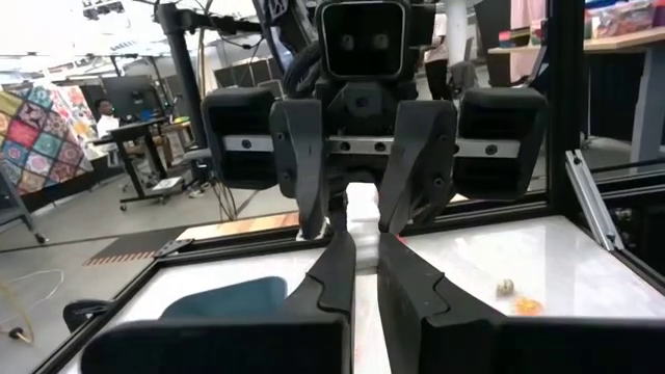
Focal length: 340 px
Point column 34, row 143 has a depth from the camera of 15.0 feet.
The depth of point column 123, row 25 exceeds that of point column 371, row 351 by 14.7 feet.
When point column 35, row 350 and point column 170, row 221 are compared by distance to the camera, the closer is point column 35, row 350.
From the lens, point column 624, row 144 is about 8.0 feet away.
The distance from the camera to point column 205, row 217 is 10.6 feet.
